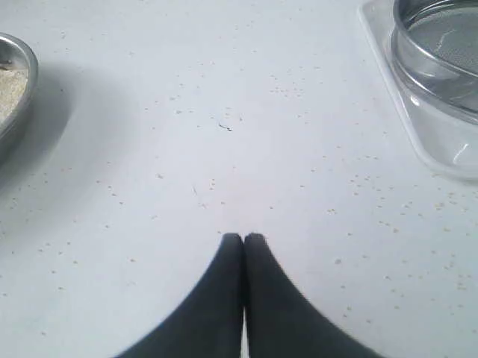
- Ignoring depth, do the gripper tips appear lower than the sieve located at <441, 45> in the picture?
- Yes.
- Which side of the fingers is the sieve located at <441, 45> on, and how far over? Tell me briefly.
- Around 20.1 cm to the right.
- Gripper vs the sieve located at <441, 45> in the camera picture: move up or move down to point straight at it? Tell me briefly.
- Head up to aim at the sieve located at <441, 45>.
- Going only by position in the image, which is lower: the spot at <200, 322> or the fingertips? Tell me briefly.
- The spot at <200, 322> is lower in the image.
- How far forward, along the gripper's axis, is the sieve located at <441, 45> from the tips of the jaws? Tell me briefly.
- 28.8 cm.
